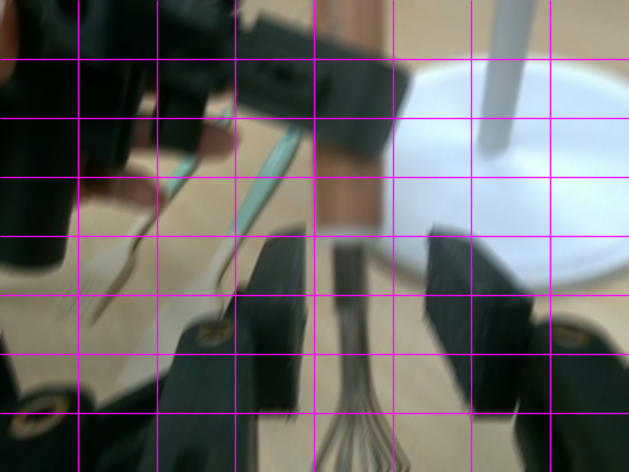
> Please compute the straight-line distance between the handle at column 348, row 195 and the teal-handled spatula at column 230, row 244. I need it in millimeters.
~164 mm
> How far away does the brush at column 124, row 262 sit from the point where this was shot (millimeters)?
~275 mm
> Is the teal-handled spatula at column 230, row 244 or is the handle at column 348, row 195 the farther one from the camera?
the teal-handled spatula
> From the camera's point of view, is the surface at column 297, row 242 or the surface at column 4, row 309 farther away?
the surface at column 4, row 309
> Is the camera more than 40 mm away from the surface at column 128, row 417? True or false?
true
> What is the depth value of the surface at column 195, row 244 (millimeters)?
~280 mm
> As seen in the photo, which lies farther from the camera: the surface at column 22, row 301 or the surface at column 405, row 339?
the surface at column 22, row 301
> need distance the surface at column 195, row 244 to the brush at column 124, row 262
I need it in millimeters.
~45 mm
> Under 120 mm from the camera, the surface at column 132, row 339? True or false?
false
